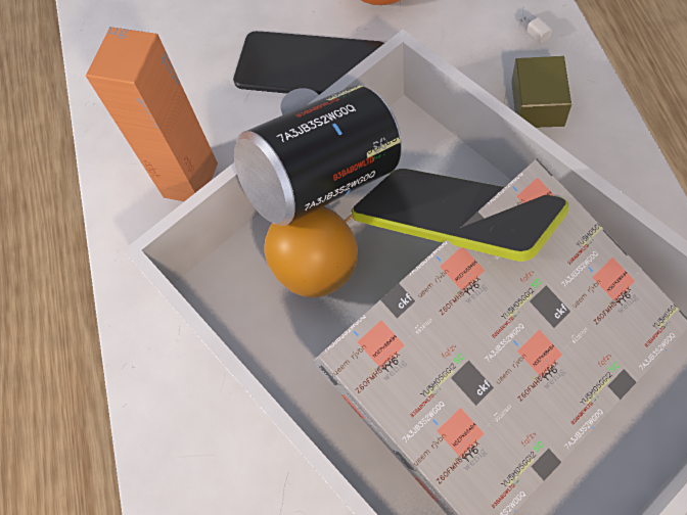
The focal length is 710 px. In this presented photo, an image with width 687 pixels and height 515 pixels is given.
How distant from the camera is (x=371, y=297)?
58.9cm

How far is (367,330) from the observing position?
470mm

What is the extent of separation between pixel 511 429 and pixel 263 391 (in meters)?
0.169

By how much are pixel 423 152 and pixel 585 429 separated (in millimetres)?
285

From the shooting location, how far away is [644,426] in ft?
1.724

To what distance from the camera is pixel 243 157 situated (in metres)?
0.519

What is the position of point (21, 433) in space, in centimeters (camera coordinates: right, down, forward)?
(-62.3, 34.1, 138.4)

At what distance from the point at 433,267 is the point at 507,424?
4.52 inches

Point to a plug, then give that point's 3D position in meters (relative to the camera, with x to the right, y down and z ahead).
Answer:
[535,27], at (0.183, -0.221, 0.680)

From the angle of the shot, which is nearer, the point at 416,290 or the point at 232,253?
the point at 416,290

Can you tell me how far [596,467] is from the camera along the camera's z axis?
1.695 ft

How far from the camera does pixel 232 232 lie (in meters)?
0.622

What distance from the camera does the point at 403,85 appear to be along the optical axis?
2.165ft

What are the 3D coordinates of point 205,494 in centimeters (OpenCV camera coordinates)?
(-10.4, 17.8, 53.7)

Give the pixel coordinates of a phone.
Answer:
[453, 207]

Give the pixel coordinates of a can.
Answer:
(317, 153)

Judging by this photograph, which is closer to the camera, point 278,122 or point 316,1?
point 278,122

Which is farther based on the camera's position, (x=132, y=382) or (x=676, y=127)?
(x=676, y=127)

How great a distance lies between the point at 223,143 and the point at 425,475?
368 millimetres

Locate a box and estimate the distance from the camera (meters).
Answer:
[152,111], 0.523 meters

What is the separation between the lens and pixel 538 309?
48.7 cm
